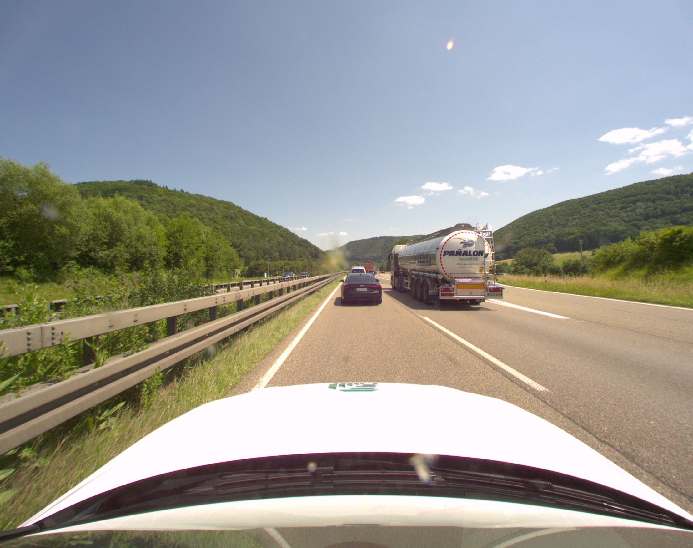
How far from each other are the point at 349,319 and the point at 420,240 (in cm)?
1001

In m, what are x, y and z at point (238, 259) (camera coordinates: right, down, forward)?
(-23.61, -3.26, 66.63)

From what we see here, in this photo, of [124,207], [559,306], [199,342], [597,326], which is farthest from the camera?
[124,207]

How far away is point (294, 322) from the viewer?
28.6ft

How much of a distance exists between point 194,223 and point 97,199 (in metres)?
17.2

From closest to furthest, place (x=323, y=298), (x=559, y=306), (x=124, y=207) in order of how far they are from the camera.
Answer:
(x=559, y=306)
(x=323, y=298)
(x=124, y=207)

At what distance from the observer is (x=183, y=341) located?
13.0 ft

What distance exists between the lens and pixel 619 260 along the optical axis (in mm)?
33435

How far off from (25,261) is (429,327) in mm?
34834

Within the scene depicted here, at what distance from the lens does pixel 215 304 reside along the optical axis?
543 cm

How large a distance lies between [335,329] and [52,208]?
1245 inches

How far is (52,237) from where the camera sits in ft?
83.1

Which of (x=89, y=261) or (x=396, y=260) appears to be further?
(x=89, y=261)

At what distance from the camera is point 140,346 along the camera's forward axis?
392cm

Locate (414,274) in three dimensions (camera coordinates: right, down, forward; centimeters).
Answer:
(393, 0, 1742)

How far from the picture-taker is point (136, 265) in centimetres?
3869

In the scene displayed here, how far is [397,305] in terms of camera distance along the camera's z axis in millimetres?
12990

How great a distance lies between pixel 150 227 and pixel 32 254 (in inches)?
730

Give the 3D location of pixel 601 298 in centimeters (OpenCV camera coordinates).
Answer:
(1309, 123, 1545)

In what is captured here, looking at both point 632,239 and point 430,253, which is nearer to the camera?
point 430,253

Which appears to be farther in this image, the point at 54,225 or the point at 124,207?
the point at 124,207

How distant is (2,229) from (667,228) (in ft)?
179

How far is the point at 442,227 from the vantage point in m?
14.2
